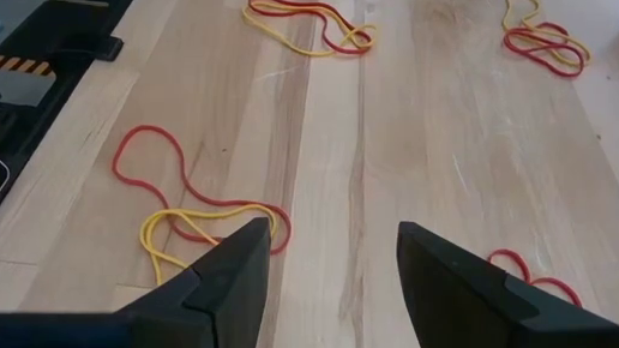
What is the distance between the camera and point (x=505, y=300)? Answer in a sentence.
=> That's 6.5cm.
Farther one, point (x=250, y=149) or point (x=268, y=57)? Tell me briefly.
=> point (x=268, y=57)
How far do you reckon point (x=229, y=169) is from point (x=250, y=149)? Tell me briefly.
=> 2.2cm
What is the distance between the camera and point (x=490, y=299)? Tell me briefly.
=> Around 6.6cm.
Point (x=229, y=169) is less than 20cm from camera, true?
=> no
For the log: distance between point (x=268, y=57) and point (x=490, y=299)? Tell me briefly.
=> Estimated: 31.0cm.
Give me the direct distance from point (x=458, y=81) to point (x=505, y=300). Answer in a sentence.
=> They're about 30.9cm apart.
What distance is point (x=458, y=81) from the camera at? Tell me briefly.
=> Depth: 34.0cm.
